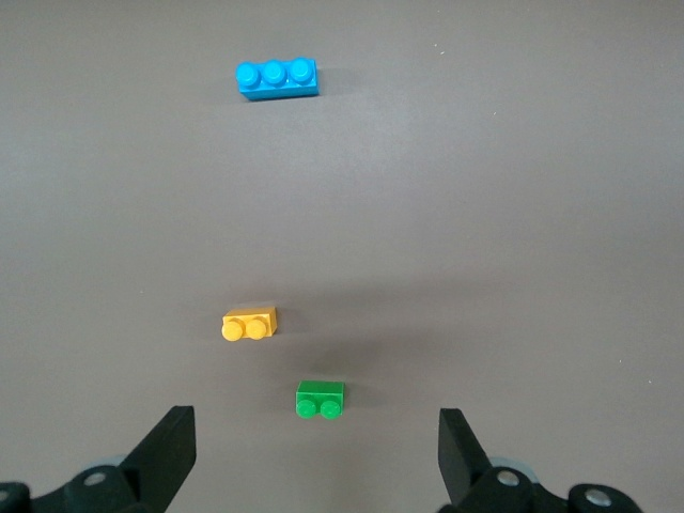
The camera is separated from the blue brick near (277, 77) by 0.485m.
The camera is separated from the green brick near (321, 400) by 0.550m.
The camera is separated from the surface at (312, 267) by 0.568m.
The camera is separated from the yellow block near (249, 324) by 0.527m.
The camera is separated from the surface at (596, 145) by 0.531m.
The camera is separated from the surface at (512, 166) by 0.539m.
